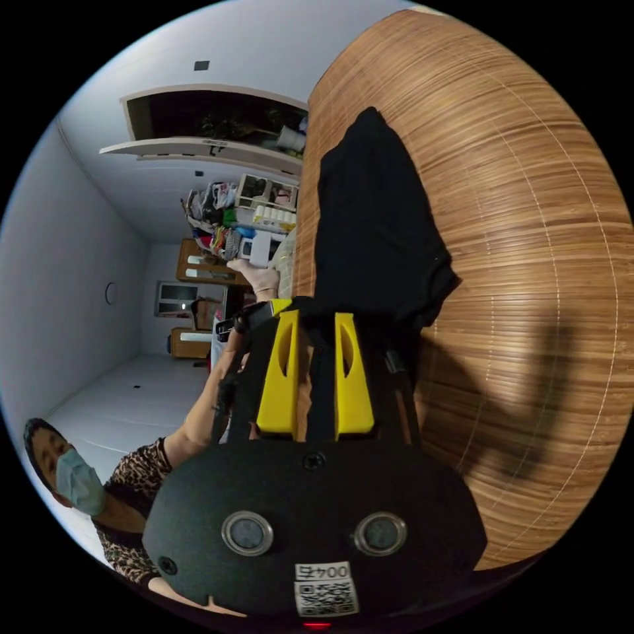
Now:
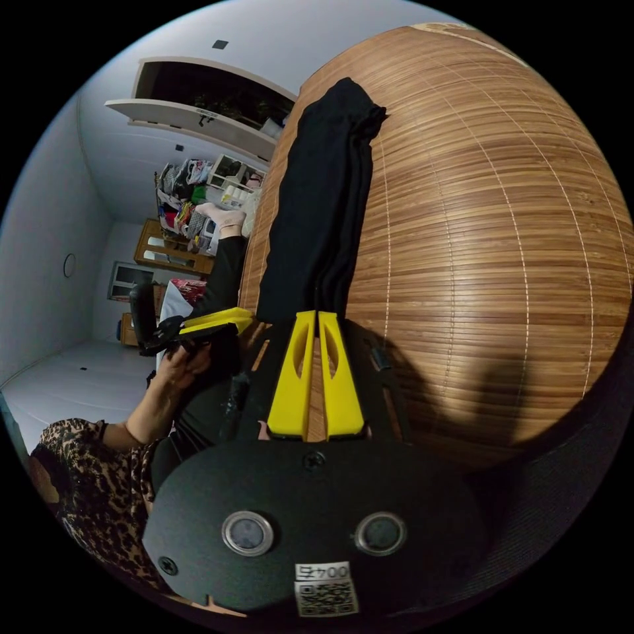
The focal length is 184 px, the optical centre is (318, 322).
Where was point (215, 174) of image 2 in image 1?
[242, 196]
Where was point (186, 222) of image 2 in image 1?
[222, 246]
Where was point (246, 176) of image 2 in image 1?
[273, 193]
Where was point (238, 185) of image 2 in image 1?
[267, 204]
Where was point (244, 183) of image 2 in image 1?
[272, 201]
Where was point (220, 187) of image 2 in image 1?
[250, 208]
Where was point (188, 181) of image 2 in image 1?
[216, 206]
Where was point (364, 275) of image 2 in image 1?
hidden
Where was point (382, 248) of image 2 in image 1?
hidden
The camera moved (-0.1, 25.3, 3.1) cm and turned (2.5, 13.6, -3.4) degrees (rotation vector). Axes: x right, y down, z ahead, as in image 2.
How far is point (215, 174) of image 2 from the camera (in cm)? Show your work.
Match in image 1: (242, 196)
Lens distortion: too large to triangulate
Depth: about 148.3 cm
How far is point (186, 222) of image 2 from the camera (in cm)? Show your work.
Match in image 1: (222, 246)
Lens distortion: too large to triangulate
Depth: about 169.8 cm
